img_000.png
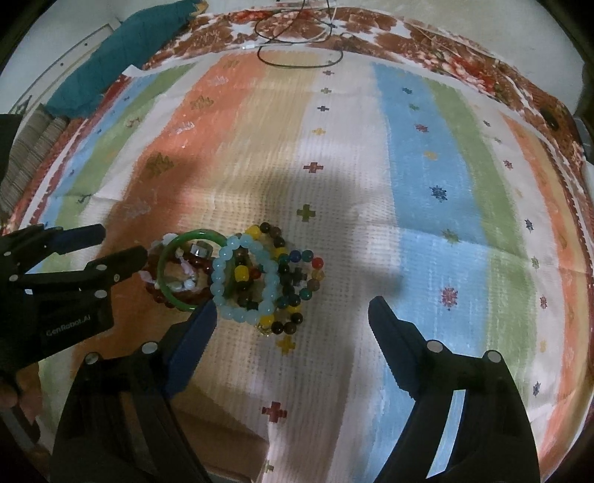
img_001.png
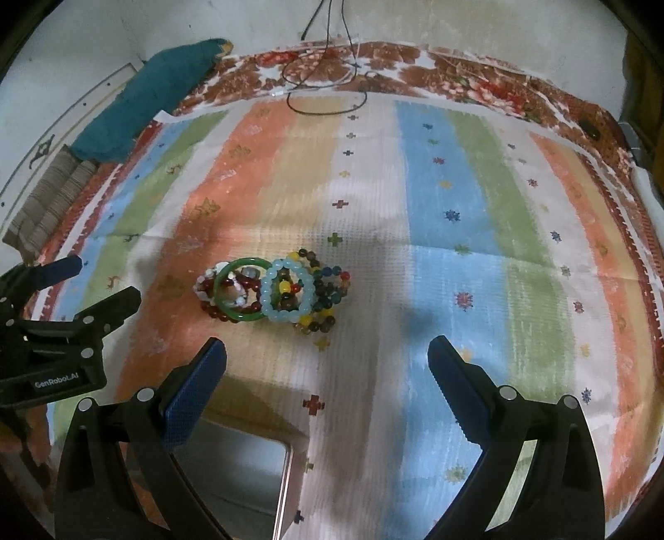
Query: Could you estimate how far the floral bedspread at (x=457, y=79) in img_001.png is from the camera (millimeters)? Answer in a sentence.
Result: The photo places the floral bedspread at (x=457, y=79) in img_001.png at a depth of 492 millimeters.
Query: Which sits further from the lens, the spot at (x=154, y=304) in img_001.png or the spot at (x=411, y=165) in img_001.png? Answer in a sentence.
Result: Of the spot at (x=411, y=165) in img_001.png and the spot at (x=154, y=304) in img_001.png, the one sitting further away is the spot at (x=411, y=165) in img_001.png.
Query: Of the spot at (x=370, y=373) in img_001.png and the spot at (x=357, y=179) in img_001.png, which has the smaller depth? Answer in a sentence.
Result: In the depth comparison of the spot at (x=370, y=373) in img_001.png and the spot at (x=357, y=179) in img_001.png, the closer one is the spot at (x=370, y=373) in img_001.png.
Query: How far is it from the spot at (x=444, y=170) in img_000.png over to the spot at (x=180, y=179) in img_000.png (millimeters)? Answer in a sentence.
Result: The Euclidean distance from the spot at (x=444, y=170) in img_000.png to the spot at (x=180, y=179) in img_000.png measures 310 millimeters.
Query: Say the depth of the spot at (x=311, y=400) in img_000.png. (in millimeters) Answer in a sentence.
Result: The distance from the camera to the spot at (x=311, y=400) in img_000.png is 144 millimeters.
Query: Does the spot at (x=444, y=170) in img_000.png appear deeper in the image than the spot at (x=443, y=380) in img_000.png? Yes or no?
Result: Yes.
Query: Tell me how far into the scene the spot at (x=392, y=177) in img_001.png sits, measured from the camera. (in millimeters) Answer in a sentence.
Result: The distance from the camera to the spot at (x=392, y=177) in img_001.png comes out to 327 millimeters.
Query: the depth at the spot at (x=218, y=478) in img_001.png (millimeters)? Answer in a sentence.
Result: Looking through the camera, the spot at (x=218, y=478) in img_001.png is about 140 millimeters away.
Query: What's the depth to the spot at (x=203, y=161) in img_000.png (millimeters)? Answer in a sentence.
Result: The distance from the camera to the spot at (x=203, y=161) in img_000.png is 235 millimeters.
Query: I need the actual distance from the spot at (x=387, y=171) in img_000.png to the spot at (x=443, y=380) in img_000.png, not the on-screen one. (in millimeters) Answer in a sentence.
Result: distance from the spot at (x=387, y=171) in img_000.png to the spot at (x=443, y=380) in img_000.png is roughly 212 millimeters
